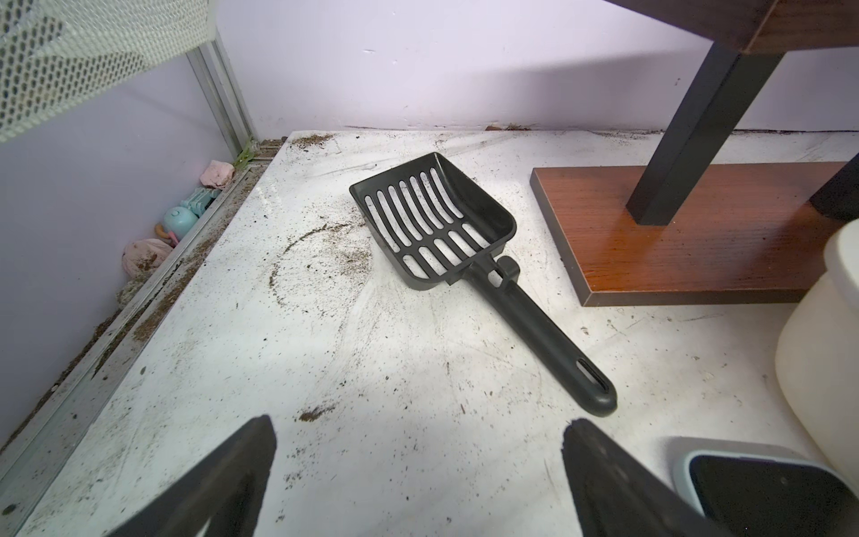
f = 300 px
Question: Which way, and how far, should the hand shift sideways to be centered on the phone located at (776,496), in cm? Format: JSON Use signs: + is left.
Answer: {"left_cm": -16}

